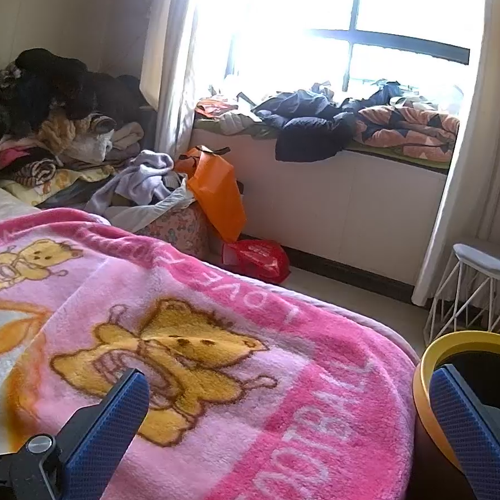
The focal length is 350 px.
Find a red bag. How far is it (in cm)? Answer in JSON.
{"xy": [255, 258], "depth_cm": 157.9}
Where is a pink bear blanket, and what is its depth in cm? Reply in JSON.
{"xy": [264, 470], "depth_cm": 23.4}
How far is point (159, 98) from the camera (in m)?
1.619
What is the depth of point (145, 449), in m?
0.227
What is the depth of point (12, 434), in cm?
19.4
